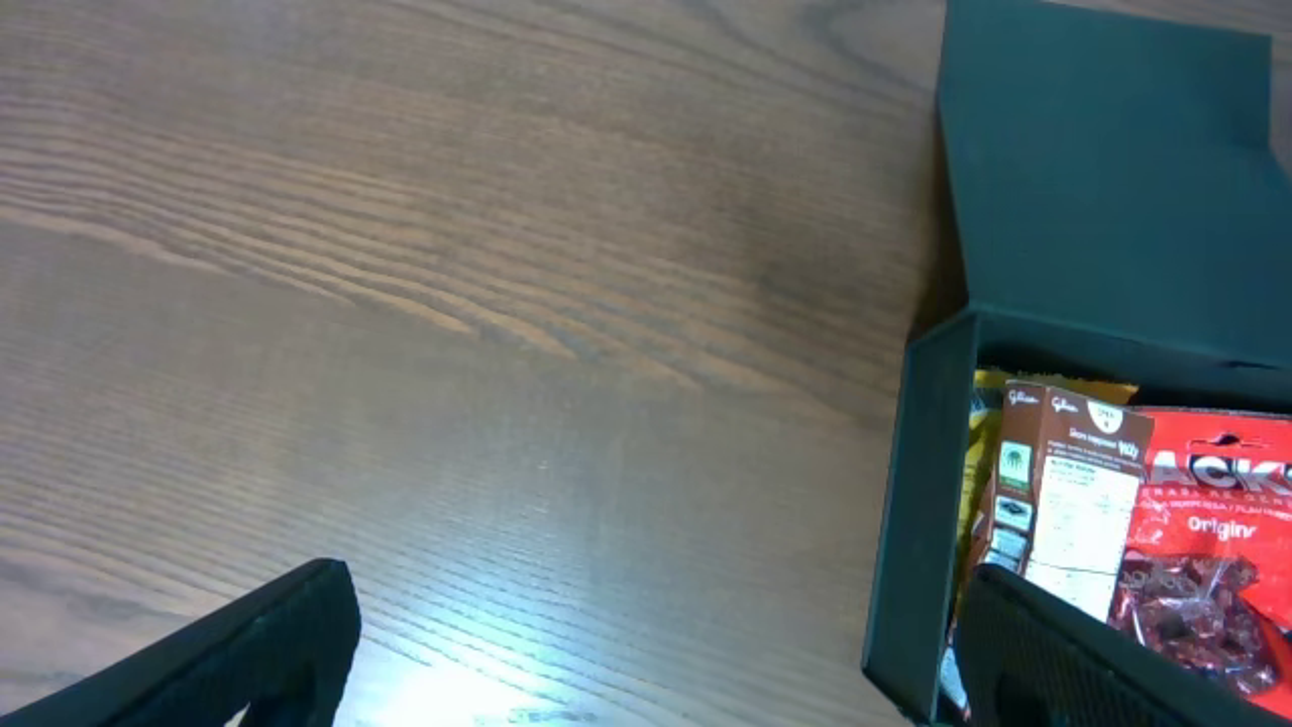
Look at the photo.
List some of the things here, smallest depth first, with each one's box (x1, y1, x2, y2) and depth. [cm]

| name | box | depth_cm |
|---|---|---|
| brown snack box | [969, 382, 1153, 622] | 28.9 |
| red candy bag | [1108, 408, 1292, 717] | 30.9 |
| dark green box | [862, 0, 1292, 723] | 35.2 |

